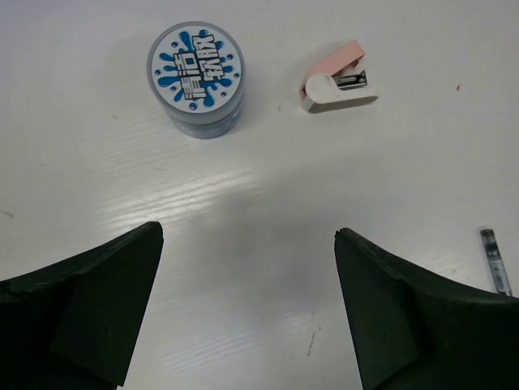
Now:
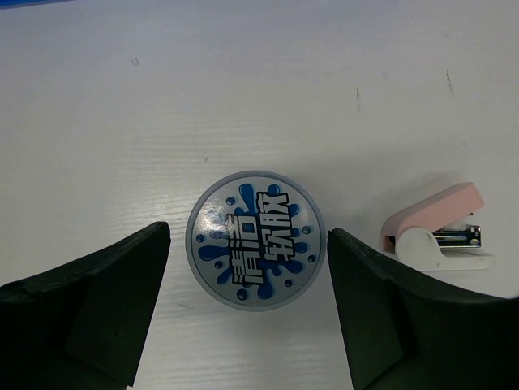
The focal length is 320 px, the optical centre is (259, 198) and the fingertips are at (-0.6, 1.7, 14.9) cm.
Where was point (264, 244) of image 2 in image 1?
[202, 71]
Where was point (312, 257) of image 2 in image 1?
[237, 75]
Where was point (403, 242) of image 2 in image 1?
[310, 83]
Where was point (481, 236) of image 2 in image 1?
[366, 76]
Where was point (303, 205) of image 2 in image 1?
[225, 41]
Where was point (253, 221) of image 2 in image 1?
[192, 56]
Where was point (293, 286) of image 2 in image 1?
[227, 95]
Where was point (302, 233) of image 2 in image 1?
[227, 59]
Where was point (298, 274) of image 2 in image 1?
[229, 87]
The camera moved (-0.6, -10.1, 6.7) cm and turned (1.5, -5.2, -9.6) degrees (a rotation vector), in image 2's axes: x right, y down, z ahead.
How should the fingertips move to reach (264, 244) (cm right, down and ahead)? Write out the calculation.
Same point in image 1: (202, 71)
Lens distortion: small
With the camera's turn undone = (202, 71) rotated by (-1.5, 5.2, 9.6) degrees = (253, 76)
Parallax in y = 76 - 244 = -168 px
Pixels from centre = 76 - 198 = -122 px
Depth = (focal length · move down - pixels from centre · move ahead) / parallax = (320 · (-10.1) - (-122) · 6.7) / (-168) = (-3232 - (-817.4)) / (-168) = -2414.6 / (-168) = 14.4 cm
Right of the camera = (x - centre x) · depth / focal length = (264 - 259) · 14.4 / 320 = 0.2 cm
Down from the camera = (y - centre y) · depth / focal length = (244 - 198) · 14.4 / 320 = 2.1 cm
From the fingertips = (right, down, depth) - fingertips = (0.2, 2.1, 14.4) - (-0.6, 1.7, 14.9) = (0.8, 0.4, -0.5) cm
Would closing now pinch that exact spot? yes
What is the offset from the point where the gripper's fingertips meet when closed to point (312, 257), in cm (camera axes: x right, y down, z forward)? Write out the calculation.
Same point in image 1: (237, 75)
Lens distortion: small
With the camera's turn undone = (237, 75) rotated by (-1.5, 5.2, 9.6) degrees = (286, 85)
Parallax in y = 85 - 257 = -172 px
Pixels from centre = 85 - 198 = -113 px
Depth = (focal length · move down - pixels from centre · move ahead) / parallax = (320 · (-10.1) - (-113) · 6.7) / (-172) = (-3232 - (-757.1)) / (-172) = -2474.9 / (-172) = 14.4 cm
Right of the camera = (x - centre x) · depth / focal length = (312 - 259) · 14.4 / 320 = 2.4 cm
Down from the camera = (y - centre y) · depth / focal length = (257 - 198) · 14.4 / 320 = 2.7 cm
From the fingertips = (right, down, depth) - fingertips = (2.4, 2.7, 14.4) - (-0.6, 1.7, 14.9) = (3.0, 1.0, -0.5) cm
Would closing now pinch that exact spot? maybe
